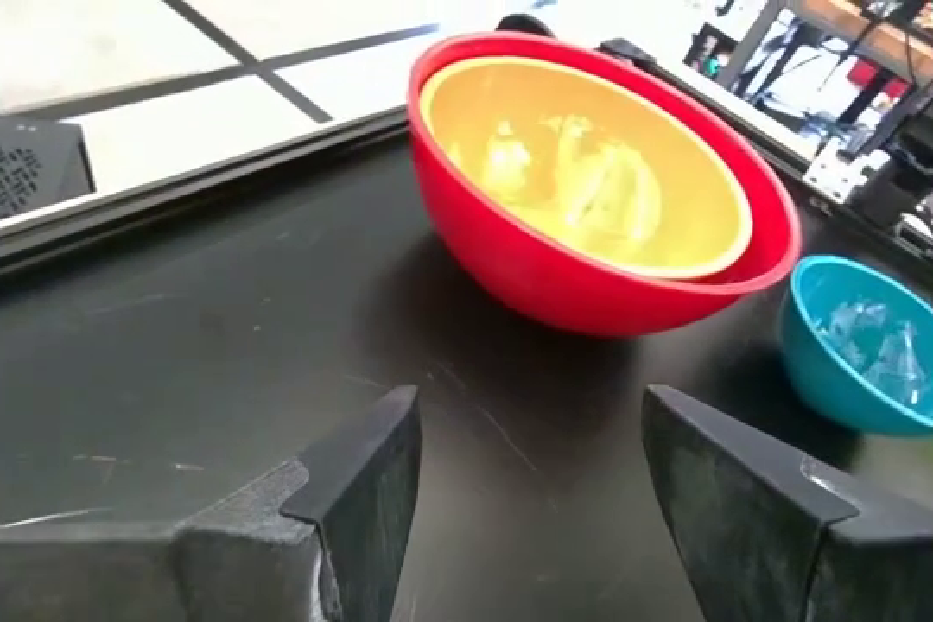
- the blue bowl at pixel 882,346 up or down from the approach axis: Down.
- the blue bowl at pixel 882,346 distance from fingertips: 17.7 inches.
